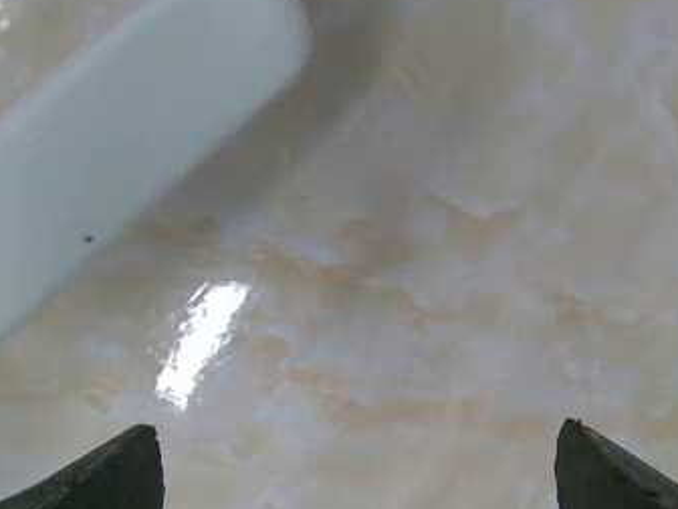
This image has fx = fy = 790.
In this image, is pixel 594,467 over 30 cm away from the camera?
no
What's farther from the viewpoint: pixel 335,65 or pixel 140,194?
pixel 335,65
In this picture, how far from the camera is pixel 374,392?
about 22.1 cm
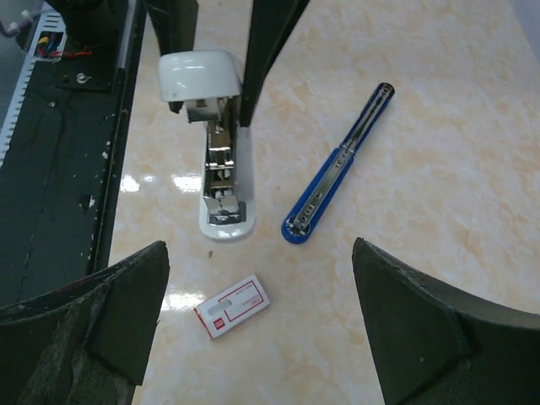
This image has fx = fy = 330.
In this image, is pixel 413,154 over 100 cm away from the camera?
no
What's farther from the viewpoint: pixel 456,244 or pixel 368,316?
pixel 456,244
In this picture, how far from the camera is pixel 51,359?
about 6.6 cm
